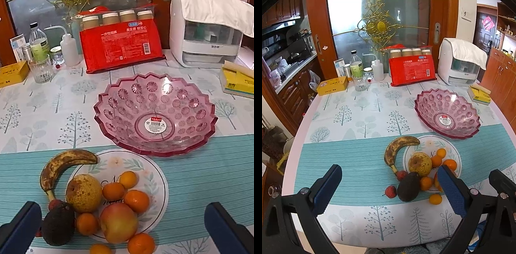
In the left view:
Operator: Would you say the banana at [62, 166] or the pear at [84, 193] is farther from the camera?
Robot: the banana
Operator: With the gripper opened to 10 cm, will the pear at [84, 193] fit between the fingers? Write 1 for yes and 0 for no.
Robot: 1
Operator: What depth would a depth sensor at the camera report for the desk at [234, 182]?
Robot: 36.7 cm
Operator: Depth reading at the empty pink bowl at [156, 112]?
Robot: 50.2 cm
